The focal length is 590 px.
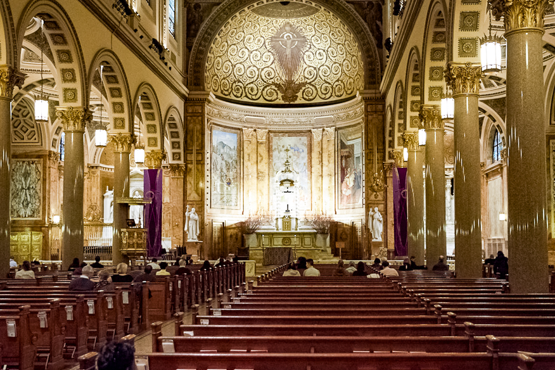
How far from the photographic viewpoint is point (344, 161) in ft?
108

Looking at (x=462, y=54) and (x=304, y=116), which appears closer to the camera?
(x=462, y=54)

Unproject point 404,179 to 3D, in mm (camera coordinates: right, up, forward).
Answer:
(5196, 219, 24135)

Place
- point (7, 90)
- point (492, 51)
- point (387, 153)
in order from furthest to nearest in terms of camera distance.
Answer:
point (387, 153) > point (7, 90) > point (492, 51)

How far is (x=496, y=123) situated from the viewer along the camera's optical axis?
28570 mm

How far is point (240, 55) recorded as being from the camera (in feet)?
110

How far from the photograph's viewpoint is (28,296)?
31.1 feet

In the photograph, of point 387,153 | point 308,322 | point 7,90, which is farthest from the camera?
point 387,153

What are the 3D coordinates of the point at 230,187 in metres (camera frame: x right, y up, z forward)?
(-2.64, -0.16, 33.51)

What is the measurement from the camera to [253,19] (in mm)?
32262

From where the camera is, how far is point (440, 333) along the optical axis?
585 cm

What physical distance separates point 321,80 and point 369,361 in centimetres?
3081

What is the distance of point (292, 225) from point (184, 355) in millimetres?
28423

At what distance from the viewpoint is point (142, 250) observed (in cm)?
2118

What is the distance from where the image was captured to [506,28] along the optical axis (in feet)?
32.8

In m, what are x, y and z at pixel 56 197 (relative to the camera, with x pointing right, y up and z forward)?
(-11.00, -0.65, 29.42)

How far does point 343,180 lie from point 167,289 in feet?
69.7

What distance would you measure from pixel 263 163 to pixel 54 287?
78.4ft

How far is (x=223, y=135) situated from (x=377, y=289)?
2413 cm

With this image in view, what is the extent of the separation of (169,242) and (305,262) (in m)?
14.9

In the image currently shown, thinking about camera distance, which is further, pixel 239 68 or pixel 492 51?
pixel 239 68

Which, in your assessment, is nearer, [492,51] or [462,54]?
[492,51]

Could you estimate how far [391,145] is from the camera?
27925 millimetres
